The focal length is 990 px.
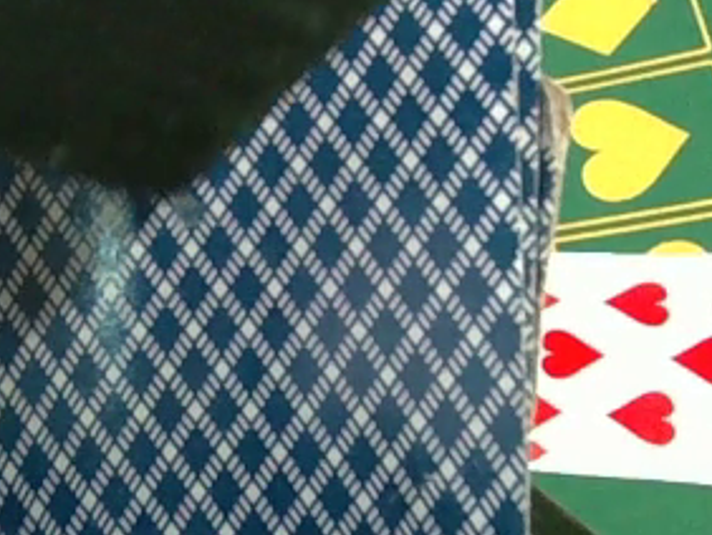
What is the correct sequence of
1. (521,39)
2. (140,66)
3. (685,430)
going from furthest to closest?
(685,430) → (521,39) → (140,66)

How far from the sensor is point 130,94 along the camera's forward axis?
5.1 centimetres

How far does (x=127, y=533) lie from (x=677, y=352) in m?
0.226

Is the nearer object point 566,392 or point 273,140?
point 273,140

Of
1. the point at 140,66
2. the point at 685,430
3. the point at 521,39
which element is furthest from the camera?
the point at 685,430

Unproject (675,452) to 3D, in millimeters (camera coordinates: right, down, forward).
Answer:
(77, 45, 270)

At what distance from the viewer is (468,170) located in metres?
0.071

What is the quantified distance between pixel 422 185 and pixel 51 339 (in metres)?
0.028

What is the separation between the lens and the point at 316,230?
0.229ft

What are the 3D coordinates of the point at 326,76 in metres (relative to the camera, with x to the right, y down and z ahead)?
(-0.002, -0.013, 0.070)

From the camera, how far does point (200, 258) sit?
68 millimetres

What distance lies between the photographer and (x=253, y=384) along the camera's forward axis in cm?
6.9

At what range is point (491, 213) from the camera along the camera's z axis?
7.2cm

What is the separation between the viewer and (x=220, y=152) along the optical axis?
55 mm

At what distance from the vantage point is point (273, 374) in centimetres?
7.0

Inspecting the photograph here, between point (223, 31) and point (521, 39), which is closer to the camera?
point (223, 31)

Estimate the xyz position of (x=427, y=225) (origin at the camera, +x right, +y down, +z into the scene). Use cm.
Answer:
(0.5, -0.3, 7.1)

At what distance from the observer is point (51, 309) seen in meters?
0.066

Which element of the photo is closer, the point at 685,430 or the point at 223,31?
the point at 223,31

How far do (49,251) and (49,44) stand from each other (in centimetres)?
2.2

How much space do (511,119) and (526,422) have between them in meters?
0.021

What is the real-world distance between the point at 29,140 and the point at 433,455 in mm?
36

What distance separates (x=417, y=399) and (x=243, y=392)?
0.012 metres
